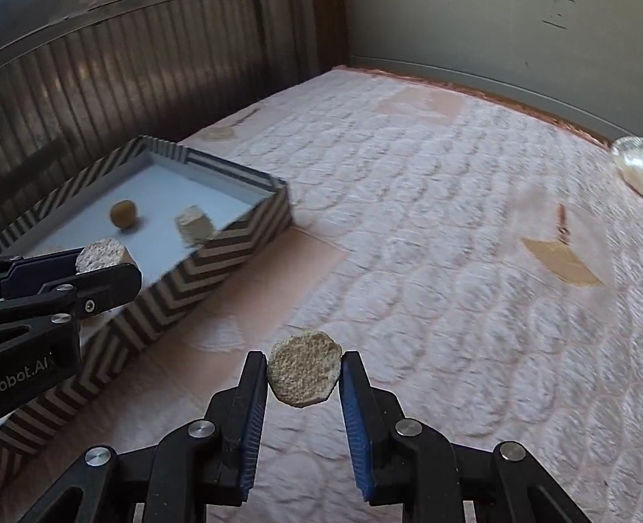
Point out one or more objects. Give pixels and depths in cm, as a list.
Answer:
- tray (204, 265): 19.5 cm

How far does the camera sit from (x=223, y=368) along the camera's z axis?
173mm

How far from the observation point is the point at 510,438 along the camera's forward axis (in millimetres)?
136

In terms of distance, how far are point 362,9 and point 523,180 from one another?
24.18 inches

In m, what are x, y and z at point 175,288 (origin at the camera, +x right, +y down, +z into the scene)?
(-0.082, 0.015, 0.183)

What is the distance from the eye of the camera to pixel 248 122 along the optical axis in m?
0.410

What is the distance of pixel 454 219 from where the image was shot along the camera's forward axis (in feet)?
0.827

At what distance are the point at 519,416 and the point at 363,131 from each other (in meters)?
0.320

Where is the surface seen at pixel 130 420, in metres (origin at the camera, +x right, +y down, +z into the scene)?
(-0.101, 0.085, 0.149)

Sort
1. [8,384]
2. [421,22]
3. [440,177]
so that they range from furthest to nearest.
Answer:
[421,22] > [440,177] > [8,384]

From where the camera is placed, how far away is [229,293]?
0.210 metres

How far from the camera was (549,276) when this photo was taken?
0.207 metres

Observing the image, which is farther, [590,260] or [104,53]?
[104,53]

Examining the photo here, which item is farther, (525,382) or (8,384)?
(525,382)

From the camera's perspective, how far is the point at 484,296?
0.199m

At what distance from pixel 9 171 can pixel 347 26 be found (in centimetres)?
74.9

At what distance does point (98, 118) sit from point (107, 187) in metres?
0.155

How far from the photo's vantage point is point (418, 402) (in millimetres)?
155
